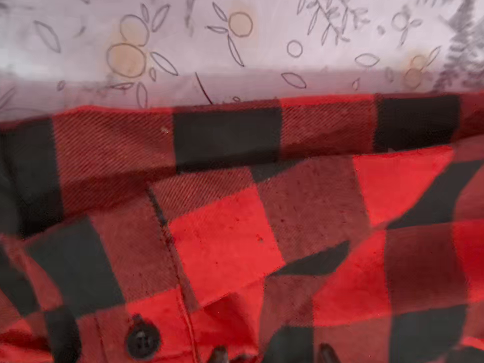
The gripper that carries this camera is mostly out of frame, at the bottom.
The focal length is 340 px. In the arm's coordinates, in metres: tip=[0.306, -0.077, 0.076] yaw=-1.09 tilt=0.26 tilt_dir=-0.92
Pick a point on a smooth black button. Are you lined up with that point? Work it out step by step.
Smooth black button: pixel (143, 338)
Spot straight below the gripper: (248, 259)
Error right in the picture ≈ -0.042 m
Error up in the picture ≈ -0.024 m
Picture right, in the arm's axes = (cos(yaw), sin(yaw)) = (cos(-1.09), sin(-1.09)) = (0.462, -0.887)
Picture up, in the arm's axes = (-sin(yaw), cos(yaw)) = (0.887, 0.462)
Move = error right × picture right + error up × picture up = -0.042 × (0.462, -0.887) + (-0.024) × (0.887, 0.462) = (-0.041, 0.026) m
Goal = tip + move = (0.306, -0.077) + (-0.041, 0.026) = (0.265, -0.051) m
Length of the move = √((-0.041)² + 0.026²) = 0.049 m
Lined up (within 0.02 m)? 0.049 ≥ 0.02, so no
